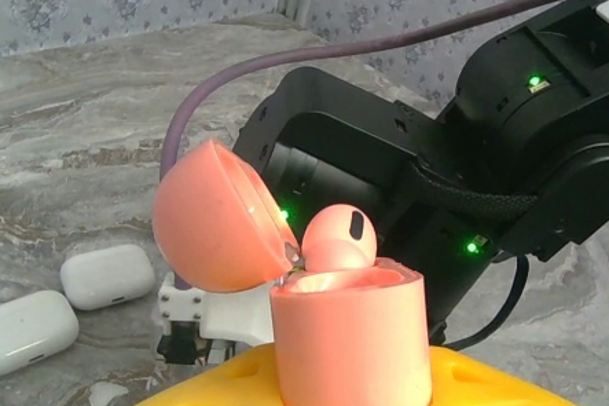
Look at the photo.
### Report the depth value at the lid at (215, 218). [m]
0.067

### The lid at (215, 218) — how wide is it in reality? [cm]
1.5

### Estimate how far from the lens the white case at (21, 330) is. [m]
0.324

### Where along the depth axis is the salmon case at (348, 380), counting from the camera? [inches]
2.5

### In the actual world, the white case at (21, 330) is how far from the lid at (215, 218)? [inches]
12.9

